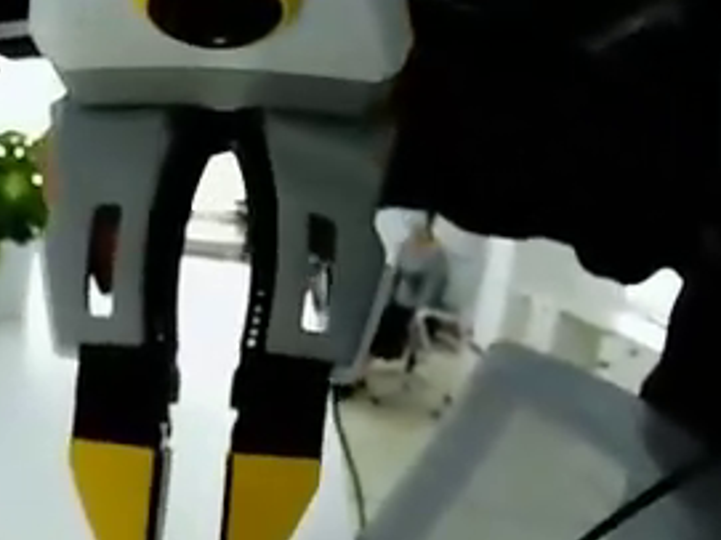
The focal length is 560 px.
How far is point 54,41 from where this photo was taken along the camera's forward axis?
95mm

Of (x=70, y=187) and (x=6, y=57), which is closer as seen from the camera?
(x=70, y=187)

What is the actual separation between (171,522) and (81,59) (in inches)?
12.18

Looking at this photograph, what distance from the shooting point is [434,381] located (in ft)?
11.910

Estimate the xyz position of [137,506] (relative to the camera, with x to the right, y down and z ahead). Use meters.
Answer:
(-0.050, 0.053, 0.112)

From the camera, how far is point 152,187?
0.127m

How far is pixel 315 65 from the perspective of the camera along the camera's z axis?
0.370ft

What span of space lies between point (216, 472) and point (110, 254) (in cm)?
32.7

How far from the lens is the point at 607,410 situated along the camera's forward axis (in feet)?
0.889

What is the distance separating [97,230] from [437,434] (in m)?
0.289

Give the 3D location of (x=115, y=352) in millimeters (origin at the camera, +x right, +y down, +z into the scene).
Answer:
(-55, 18, 119)

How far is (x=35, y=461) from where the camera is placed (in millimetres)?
350

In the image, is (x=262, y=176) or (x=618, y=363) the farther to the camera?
(x=618, y=363)

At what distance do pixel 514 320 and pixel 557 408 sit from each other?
371.3 cm

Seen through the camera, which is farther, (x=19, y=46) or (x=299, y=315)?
(x=19, y=46)

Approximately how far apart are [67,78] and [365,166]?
7.2cm

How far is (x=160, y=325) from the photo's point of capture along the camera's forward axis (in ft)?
0.416

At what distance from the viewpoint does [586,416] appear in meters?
0.281

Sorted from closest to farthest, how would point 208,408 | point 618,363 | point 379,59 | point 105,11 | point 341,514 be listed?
point 105,11, point 379,59, point 341,514, point 208,408, point 618,363

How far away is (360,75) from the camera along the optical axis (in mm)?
117

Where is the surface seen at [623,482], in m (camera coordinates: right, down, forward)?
(0.129, 0.086, 0.230)

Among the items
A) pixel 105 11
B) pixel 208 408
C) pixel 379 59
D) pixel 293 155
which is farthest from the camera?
pixel 208 408

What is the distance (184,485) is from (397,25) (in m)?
0.363
